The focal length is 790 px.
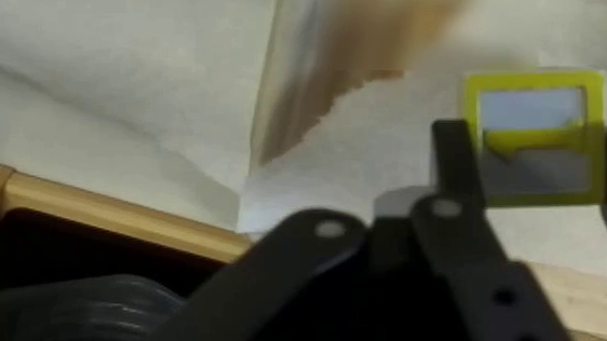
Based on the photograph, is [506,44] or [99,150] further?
[99,150]

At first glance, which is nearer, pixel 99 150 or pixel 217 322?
pixel 217 322

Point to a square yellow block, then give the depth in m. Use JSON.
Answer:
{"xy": [535, 140], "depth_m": 0.167}

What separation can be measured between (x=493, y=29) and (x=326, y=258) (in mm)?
112

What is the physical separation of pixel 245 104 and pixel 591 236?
0.117 m

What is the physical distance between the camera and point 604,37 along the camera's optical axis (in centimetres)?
19.9

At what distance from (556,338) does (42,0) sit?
7.49 inches

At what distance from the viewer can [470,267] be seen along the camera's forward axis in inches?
4.10

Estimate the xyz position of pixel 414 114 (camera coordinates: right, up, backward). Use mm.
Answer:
(31, 16, -219)

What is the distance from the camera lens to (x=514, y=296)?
0.096 m

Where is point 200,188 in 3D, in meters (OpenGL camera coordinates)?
(-0.035, -0.006, -0.280)

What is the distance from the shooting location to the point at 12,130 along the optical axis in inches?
10.85

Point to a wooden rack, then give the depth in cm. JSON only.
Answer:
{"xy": [121, 219], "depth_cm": 28.8}

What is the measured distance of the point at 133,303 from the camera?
0.869ft

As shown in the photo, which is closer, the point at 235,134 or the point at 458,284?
the point at 458,284

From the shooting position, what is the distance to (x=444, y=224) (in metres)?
0.122

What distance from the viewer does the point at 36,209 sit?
288 millimetres

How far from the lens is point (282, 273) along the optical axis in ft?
0.363

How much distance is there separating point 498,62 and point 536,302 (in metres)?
0.123
